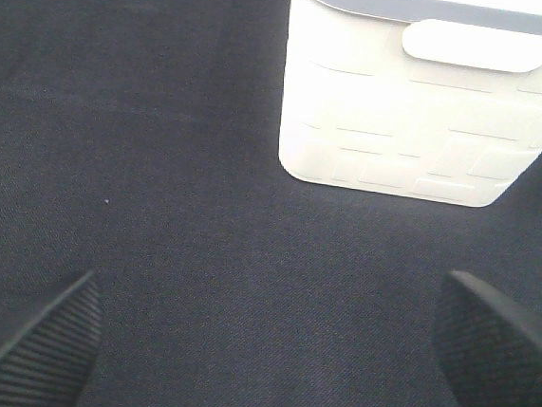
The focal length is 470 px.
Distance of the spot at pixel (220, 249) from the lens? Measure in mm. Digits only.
398
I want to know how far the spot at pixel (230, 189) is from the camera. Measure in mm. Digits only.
436
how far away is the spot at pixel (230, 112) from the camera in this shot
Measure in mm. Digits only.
493
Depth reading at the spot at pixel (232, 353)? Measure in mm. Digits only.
350
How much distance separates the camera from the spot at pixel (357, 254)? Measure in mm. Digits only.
409
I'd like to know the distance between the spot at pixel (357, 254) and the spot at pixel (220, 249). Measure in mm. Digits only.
117
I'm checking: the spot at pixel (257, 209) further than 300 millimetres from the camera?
Yes.
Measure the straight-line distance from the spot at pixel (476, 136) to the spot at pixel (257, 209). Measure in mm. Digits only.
189
